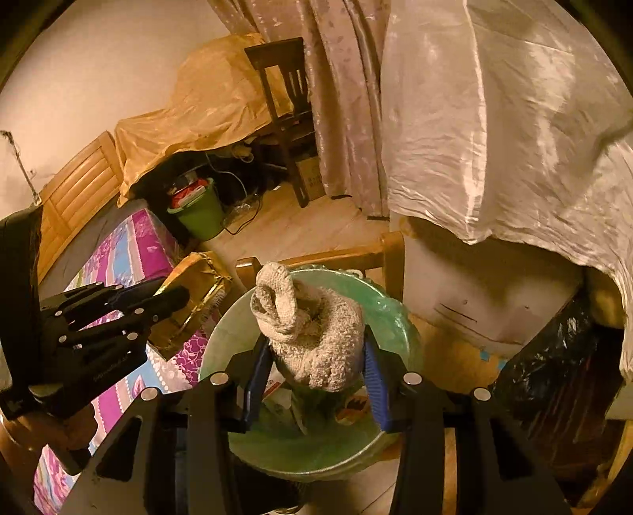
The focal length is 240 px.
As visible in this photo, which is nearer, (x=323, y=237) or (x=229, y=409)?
(x=229, y=409)

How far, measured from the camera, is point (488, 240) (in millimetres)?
407

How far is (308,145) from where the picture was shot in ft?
4.154

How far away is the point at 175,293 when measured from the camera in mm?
165

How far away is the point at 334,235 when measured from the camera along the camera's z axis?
3.968 feet

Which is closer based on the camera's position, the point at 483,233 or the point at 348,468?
the point at 348,468

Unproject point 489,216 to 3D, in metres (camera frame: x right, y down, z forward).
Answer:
(0.210, -0.065, 0.235)

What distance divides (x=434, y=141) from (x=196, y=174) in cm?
143.6

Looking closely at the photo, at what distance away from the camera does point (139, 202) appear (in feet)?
3.328

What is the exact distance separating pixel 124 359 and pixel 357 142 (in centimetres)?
112.3

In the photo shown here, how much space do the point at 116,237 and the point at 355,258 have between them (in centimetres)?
104.1

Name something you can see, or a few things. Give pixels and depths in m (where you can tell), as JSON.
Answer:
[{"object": "black bag", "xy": [554, 357]}, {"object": "carton", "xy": [198, 285], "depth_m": 0.183}, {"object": "knitted cloth", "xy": [301, 317], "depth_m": 0.105}]

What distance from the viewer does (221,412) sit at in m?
0.063

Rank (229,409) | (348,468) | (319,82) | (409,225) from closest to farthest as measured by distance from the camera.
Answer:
(229,409) < (348,468) < (409,225) < (319,82)

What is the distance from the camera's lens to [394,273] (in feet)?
1.167

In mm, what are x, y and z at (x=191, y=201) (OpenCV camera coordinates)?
(-712, -394, 1218)

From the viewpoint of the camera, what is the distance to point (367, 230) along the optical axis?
116.6cm

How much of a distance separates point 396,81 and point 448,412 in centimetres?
74.3
